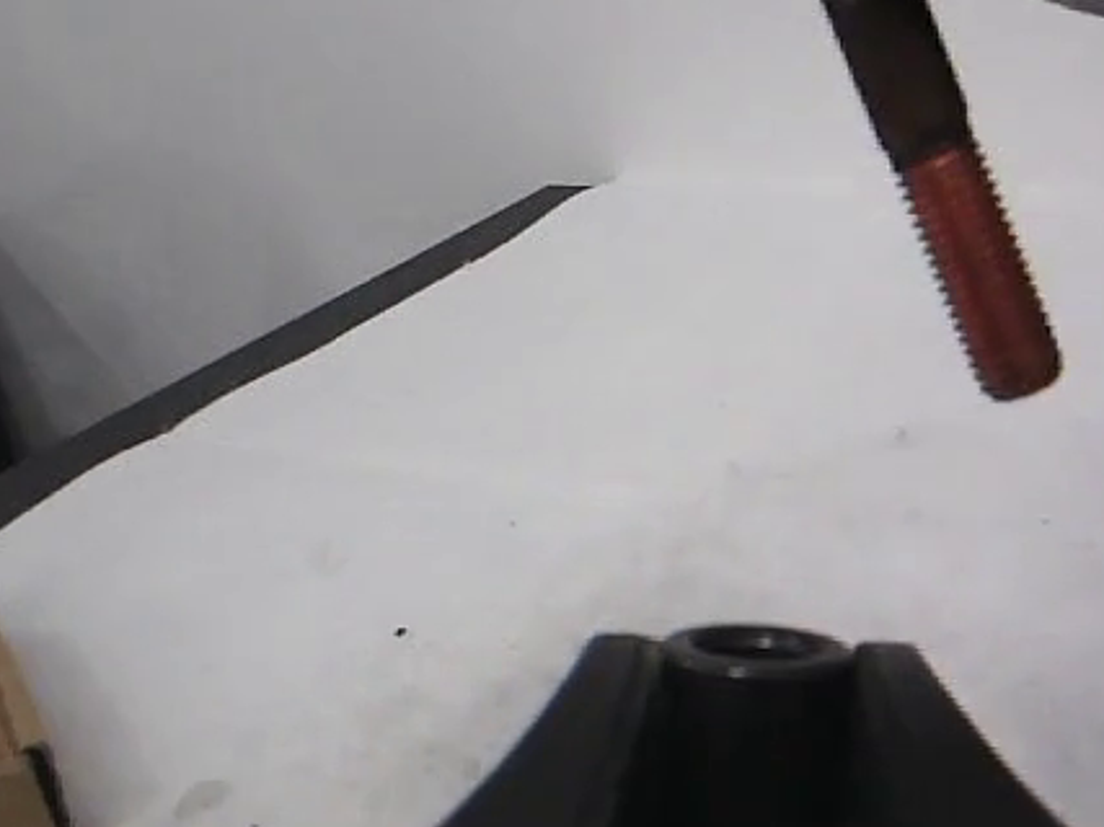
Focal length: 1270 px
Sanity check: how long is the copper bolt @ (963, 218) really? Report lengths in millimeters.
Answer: 27 millimeters end to end.
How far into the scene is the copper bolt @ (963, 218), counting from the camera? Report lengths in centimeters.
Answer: 13.1 centimeters.
